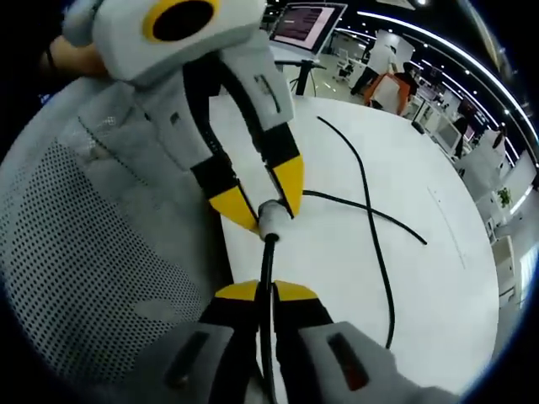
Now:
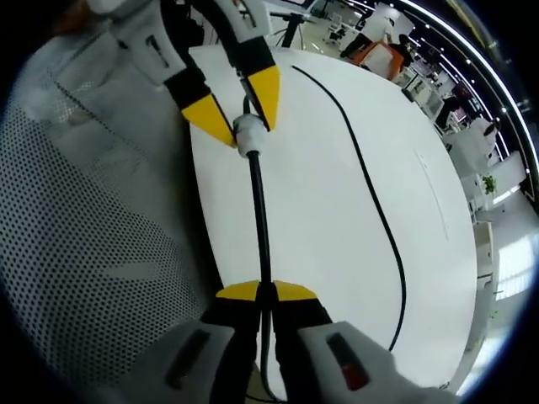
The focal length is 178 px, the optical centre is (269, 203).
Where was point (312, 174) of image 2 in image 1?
[330, 230]
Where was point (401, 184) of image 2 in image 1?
[416, 227]
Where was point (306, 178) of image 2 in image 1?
[324, 234]
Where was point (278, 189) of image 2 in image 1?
[298, 246]
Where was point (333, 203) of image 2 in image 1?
[350, 256]
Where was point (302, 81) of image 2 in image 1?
[318, 132]
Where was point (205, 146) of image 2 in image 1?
hidden
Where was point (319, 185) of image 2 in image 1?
[337, 240]
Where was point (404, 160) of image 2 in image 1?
[419, 200]
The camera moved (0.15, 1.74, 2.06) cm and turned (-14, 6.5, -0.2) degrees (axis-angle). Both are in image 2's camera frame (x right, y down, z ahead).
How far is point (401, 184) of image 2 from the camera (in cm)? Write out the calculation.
In image 1: (416, 227)
Lens distortion: too large to triangulate
Depth ~ 30.3 cm
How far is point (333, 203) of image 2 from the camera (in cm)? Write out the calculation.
In image 1: (350, 256)
Lens distortion: too large to triangulate
Depth ~ 23.7 cm
